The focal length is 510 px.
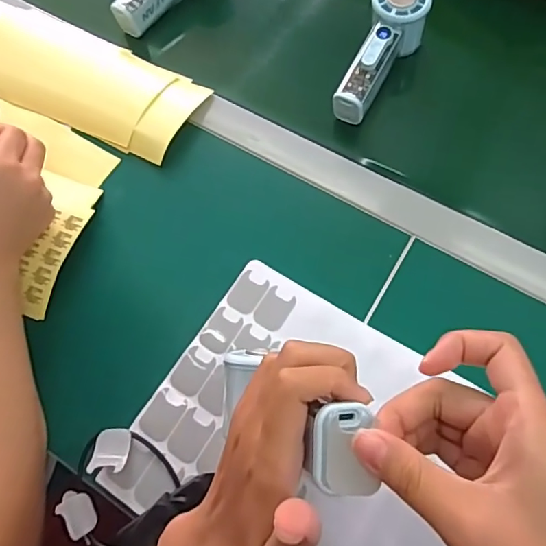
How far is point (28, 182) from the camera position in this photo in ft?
1.332

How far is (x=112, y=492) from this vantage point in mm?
388

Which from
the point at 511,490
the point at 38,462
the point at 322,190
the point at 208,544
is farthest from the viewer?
the point at 322,190

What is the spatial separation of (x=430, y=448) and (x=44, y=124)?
0.442m

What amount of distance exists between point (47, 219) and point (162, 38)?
1.003 feet

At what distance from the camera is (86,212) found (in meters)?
0.468

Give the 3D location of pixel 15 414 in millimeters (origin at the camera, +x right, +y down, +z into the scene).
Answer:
(-181, 98, 388)

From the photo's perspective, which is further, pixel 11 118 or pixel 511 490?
pixel 11 118

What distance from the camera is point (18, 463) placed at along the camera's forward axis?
1.253ft

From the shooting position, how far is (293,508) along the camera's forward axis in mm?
215

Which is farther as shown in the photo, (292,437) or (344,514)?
(344,514)

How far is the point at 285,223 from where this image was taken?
46.0 cm

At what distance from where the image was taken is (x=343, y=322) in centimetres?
41.1

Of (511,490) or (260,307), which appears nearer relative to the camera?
(511,490)

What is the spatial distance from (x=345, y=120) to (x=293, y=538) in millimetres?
387

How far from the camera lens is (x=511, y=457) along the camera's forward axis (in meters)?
0.207

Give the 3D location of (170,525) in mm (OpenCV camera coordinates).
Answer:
(-56, 139, 307)

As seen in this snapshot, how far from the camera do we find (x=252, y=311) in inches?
16.63

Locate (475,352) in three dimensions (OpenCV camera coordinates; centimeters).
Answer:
(9.5, 3.6, 23.8)

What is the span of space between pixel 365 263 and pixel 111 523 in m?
0.270

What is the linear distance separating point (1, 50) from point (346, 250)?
44.8 centimetres

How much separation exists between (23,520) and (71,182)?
0.266 meters

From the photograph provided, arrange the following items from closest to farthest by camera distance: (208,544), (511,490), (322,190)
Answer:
(511,490), (208,544), (322,190)
